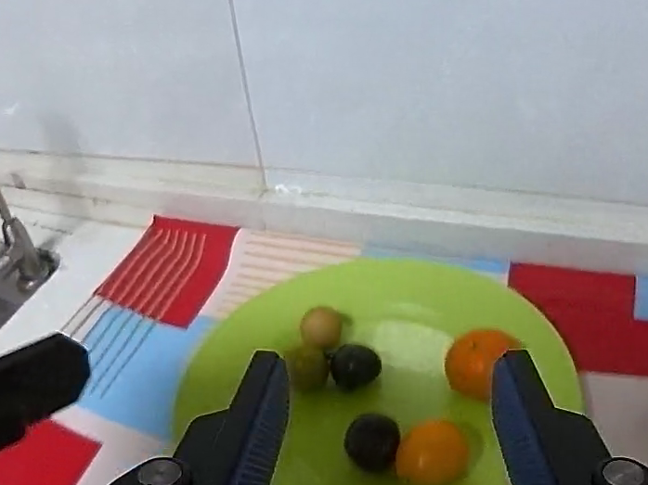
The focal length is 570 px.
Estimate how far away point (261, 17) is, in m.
0.348
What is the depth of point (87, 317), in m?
0.358
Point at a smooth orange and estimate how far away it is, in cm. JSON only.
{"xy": [472, 358], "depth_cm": 28.7}
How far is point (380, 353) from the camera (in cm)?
33.1
